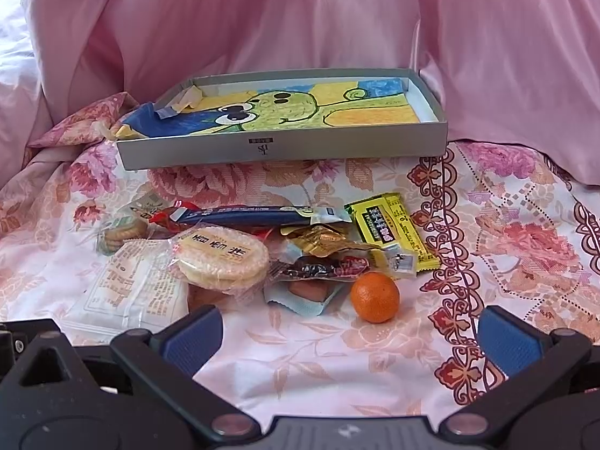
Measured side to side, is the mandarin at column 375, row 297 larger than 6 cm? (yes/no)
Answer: No.
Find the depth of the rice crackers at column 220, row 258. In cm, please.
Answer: 26.9
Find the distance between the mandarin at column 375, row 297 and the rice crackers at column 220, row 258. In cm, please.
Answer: 11.2
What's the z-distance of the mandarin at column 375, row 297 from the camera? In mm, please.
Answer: 274
